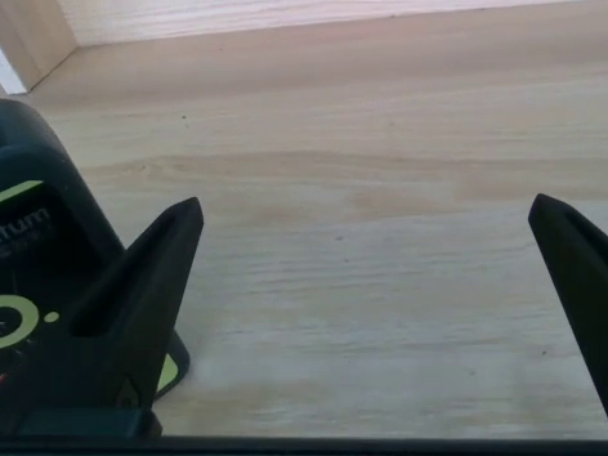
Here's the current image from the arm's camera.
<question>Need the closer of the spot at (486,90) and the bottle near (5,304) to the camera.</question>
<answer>The bottle near (5,304).</answer>
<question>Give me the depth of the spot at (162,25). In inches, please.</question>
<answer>17.1 inches.</answer>
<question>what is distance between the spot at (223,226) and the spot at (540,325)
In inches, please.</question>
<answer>6.0 inches.</answer>
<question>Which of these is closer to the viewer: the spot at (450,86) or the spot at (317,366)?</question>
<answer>The spot at (317,366).</answer>
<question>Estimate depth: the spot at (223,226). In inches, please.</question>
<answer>8.7 inches.</answer>
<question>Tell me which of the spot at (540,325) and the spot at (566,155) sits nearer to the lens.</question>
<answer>The spot at (540,325).</answer>
